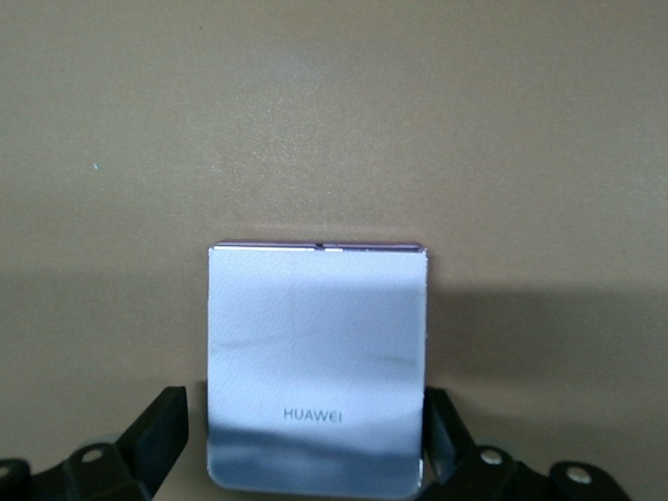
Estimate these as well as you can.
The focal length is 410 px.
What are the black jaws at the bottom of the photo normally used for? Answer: They are used to grip and hold objects.
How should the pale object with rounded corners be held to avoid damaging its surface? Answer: Gently, by its side edges
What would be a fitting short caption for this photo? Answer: Pale Huawei item between black jaws
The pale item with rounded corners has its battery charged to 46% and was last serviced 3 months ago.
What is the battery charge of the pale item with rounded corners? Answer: 46%
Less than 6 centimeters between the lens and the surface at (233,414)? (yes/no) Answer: no
